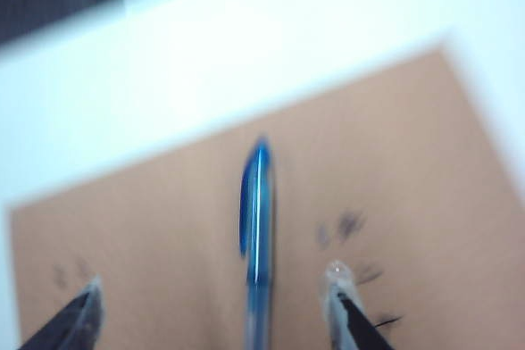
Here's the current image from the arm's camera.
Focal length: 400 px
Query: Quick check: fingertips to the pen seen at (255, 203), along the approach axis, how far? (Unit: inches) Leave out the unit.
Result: 3.6
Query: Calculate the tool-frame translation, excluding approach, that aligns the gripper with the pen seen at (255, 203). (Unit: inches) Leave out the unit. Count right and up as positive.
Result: 0.5, -2.1
